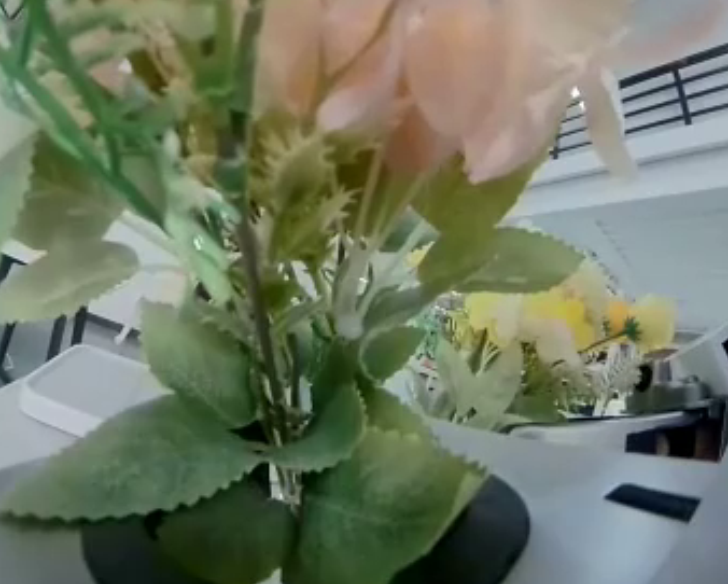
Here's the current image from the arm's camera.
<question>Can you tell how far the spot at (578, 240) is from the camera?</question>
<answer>Depth: 3.22 meters.</answer>
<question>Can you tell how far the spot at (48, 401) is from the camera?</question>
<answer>Depth: 0.22 meters.</answer>
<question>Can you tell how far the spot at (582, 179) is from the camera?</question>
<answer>Depth: 2.50 meters.</answer>
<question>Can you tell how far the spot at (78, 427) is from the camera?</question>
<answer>Depth: 0.24 meters.</answer>
